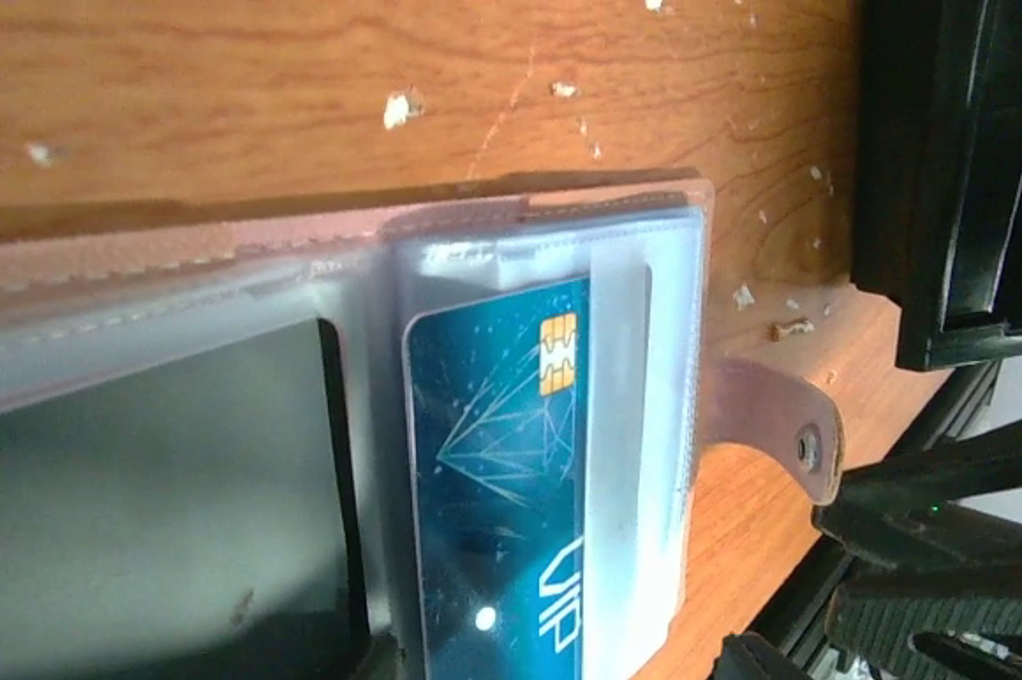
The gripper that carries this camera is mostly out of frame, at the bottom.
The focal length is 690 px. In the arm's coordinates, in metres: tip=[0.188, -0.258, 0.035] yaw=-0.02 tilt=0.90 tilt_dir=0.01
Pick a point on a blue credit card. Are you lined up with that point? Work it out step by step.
Blue credit card: pixel (501, 529)
Where the gripper would land, going straight down: (480, 633)
Gap right in the image ≈ 0.006 m
Gap up in the image ≈ 0.015 m
Image right, in the arm's axes = (cos(yaw), sin(yaw)) = (cos(-0.02), sin(-0.02)) = (1.000, -0.020)
Image up, in the arm's axes = (-sin(yaw), cos(yaw)) = (0.020, 1.000)
Move = gap right * image right + gap up * image up = 0.006 * (1.000, -0.020) + 0.015 * (0.020, 1.000) = (0.006, 0.015) m
Goal = tip + move = (0.188, -0.258) + (0.006, 0.015) = (0.194, -0.243) m
Distance to move = sqrt(0.006^2 + 0.015^2) = 0.016 m
Lined up (within 0.02 m)? 0.016 < 0.02, so yes
